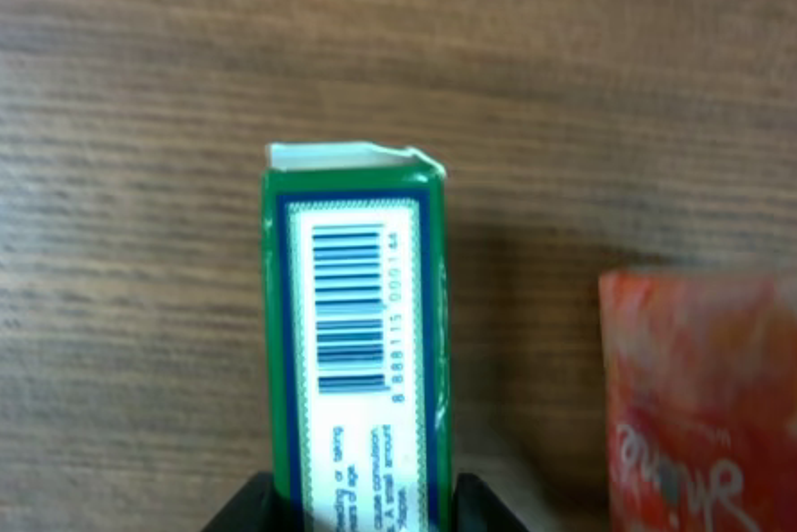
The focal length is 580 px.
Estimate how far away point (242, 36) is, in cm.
11.0
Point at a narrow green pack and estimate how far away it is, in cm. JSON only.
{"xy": [355, 192], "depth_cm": 7.5}
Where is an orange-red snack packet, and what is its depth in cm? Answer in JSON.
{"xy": [776, 398], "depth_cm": 7.1}
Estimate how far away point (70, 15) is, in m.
0.107
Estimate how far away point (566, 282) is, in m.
0.118
